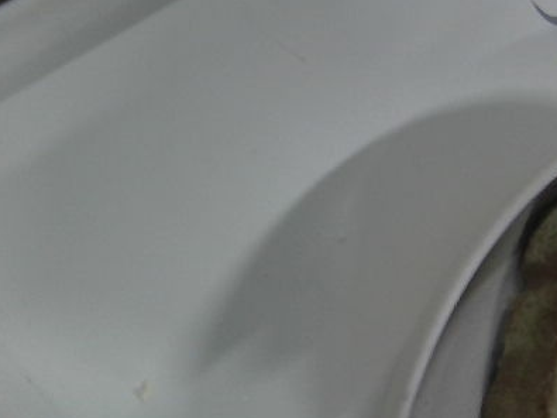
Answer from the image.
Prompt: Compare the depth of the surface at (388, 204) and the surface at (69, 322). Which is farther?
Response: The surface at (388, 204)

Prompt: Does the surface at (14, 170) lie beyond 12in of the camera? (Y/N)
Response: N

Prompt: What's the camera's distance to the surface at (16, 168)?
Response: 5.8in

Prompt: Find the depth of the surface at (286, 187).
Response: 6.6in

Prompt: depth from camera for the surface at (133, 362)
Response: 6.3in

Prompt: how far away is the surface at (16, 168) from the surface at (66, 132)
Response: 0.5in

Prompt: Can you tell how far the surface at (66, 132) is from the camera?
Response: 5.9in

